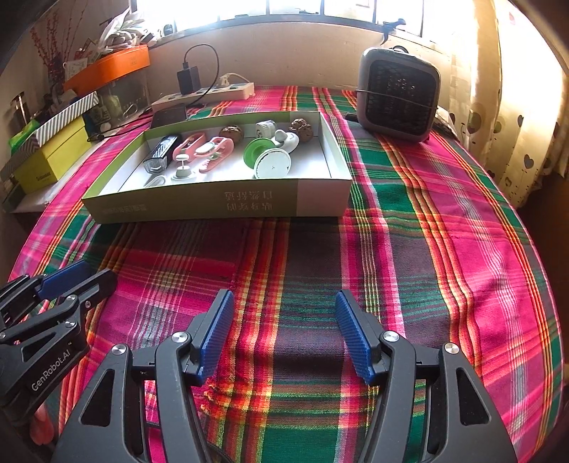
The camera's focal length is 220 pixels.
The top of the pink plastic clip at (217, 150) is 24 mm above the table.
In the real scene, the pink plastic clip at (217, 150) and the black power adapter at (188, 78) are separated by 352 mm, point to point.
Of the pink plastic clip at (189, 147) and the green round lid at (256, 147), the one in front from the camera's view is the green round lid.
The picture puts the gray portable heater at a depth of 210 mm.
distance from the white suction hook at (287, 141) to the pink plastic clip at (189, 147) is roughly 110 mm
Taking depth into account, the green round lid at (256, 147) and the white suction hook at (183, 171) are 73 mm apart.
